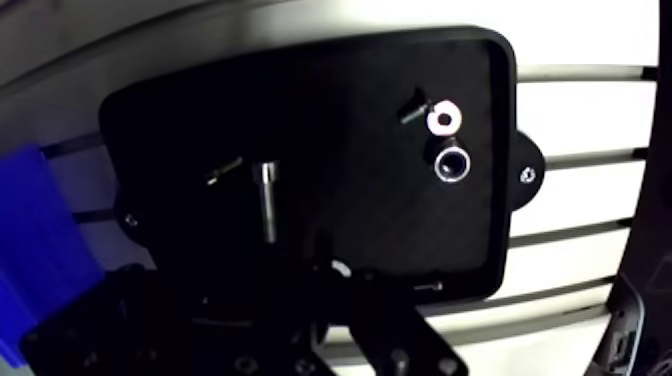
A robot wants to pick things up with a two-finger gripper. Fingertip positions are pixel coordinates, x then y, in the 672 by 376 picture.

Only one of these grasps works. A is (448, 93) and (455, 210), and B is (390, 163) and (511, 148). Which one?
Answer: A

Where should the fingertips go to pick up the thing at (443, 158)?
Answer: [[411, 176], [482, 134]]

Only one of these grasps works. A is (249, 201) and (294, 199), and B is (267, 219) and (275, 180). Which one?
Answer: A

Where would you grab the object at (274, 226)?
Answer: [[242, 200], [302, 200]]

